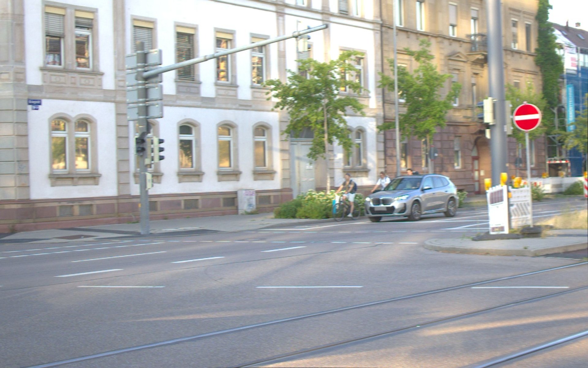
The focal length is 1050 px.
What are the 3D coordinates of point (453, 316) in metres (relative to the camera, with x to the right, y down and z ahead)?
(1.68, 1.41, 10.94)

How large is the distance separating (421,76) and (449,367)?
4178 centimetres

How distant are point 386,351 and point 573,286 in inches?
211

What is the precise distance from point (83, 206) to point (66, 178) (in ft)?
4.07

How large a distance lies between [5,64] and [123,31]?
524 cm

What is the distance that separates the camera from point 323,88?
1629 inches

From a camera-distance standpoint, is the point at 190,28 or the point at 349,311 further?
the point at 190,28

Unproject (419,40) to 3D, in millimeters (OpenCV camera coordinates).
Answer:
(6861, -7465, 56453)

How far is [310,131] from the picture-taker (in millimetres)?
43254

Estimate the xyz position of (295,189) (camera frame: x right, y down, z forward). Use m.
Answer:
(0.18, 0.41, 47.04)

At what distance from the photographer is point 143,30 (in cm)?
3965

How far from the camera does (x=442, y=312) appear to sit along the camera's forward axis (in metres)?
11.3

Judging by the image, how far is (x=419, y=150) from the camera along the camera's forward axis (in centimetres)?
5620

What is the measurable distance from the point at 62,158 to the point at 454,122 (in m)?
20.0

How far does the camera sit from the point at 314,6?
48916 millimetres

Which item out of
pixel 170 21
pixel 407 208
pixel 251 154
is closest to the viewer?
pixel 407 208

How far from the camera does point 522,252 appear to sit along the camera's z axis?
59.1ft

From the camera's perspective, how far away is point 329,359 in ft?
28.1

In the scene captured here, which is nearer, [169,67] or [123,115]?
[169,67]

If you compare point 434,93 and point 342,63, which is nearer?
point 342,63

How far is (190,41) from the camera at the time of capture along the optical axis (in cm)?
4193

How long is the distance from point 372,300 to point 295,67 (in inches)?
1386

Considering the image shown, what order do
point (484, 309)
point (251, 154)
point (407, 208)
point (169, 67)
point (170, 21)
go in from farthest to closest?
point (251, 154) → point (170, 21) → point (407, 208) → point (169, 67) → point (484, 309)
